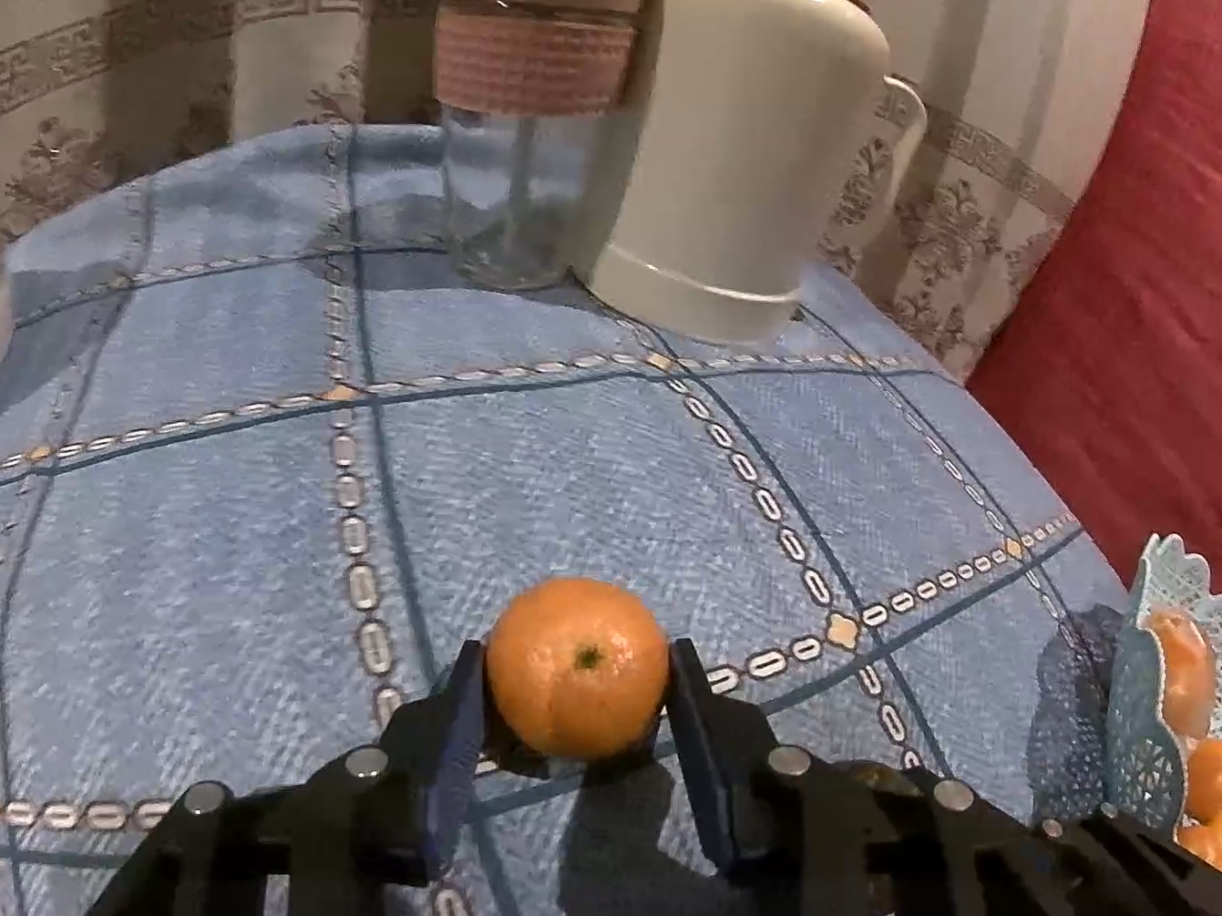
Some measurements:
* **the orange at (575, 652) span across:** 3.7cm
